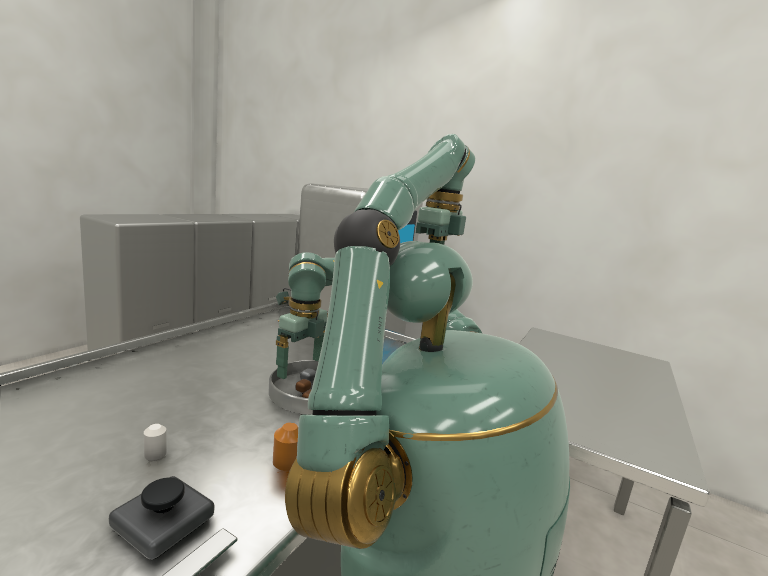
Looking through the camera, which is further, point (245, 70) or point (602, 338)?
point (245, 70)

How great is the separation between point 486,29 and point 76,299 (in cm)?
345.7

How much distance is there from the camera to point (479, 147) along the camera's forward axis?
8.970 feet

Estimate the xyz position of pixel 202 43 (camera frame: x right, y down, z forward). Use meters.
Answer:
(-1.553, -2.092, 3.579)

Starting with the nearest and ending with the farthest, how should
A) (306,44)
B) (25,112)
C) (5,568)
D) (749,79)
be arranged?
(5,568)
(749,79)
(25,112)
(306,44)

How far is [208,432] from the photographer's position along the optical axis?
1036mm

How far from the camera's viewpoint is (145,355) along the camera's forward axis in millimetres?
1394

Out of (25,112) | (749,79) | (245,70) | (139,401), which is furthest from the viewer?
(245,70)

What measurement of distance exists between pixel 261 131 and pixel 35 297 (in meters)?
2.098

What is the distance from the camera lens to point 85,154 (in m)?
3.002

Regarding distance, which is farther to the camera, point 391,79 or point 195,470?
point 391,79

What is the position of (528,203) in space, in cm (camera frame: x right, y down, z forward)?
(91.2, -53.3, 263.9)

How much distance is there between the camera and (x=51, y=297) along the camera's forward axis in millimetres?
3014

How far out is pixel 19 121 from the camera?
2646 millimetres

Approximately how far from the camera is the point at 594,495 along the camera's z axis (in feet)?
7.425

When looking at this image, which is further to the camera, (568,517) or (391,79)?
(391,79)

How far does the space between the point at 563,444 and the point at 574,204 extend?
7.407 feet

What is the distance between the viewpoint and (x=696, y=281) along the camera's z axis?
2.277 m

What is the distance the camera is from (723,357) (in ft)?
7.449

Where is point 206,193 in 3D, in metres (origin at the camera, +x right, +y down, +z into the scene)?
(-1.669, -0.889, 3.934)

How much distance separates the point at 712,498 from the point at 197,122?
458.9 centimetres

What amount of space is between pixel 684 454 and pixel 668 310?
4.566 feet

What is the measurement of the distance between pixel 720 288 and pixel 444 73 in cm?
206.4
